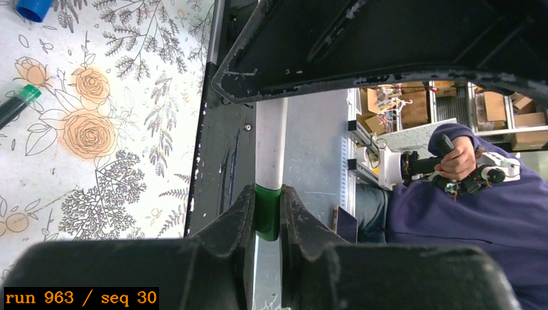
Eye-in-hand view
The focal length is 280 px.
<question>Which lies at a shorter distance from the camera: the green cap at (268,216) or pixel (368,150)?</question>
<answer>green cap at (268,216)</answer>
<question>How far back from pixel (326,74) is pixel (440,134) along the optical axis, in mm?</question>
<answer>703</answer>
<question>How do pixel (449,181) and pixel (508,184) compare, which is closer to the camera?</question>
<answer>pixel (449,181)</answer>
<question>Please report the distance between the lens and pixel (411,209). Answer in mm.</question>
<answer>953</answer>
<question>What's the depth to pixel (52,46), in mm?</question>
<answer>207</answer>
